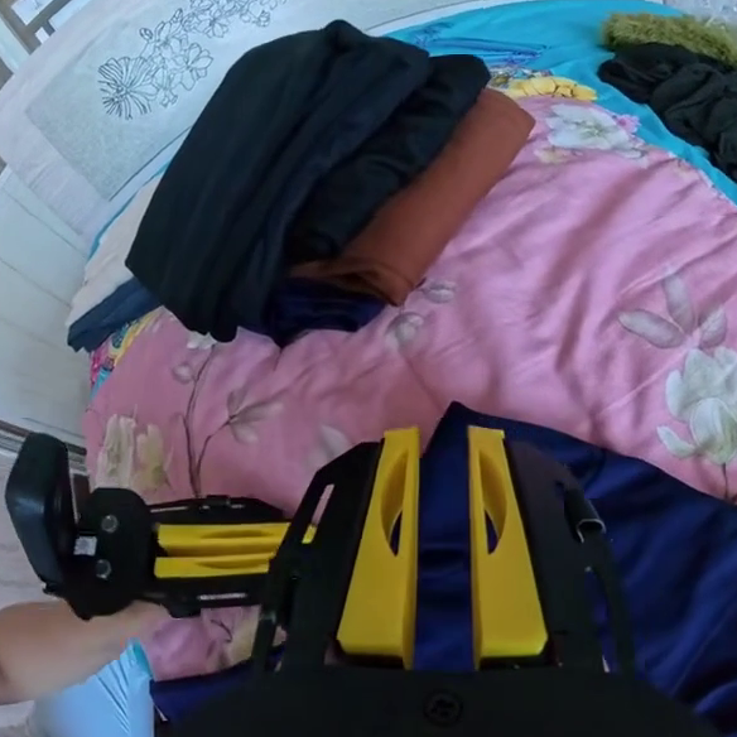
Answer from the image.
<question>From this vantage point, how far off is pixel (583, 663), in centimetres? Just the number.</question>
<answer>3.9</answer>
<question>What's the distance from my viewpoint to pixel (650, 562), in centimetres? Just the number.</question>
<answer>14.1</answer>
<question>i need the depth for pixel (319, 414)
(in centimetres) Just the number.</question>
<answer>27.5</answer>
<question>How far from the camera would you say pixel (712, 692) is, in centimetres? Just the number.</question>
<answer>8.6</answer>
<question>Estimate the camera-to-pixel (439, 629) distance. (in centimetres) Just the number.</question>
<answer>17.4</answer>
